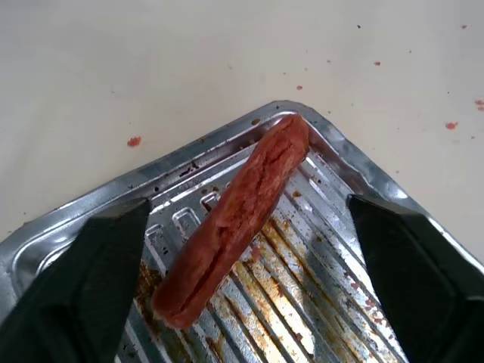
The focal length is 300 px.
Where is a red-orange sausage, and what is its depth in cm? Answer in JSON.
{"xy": [217, 243], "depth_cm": 9.7}
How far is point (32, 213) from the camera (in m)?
0.12
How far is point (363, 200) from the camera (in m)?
0.10
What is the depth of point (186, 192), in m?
0.12
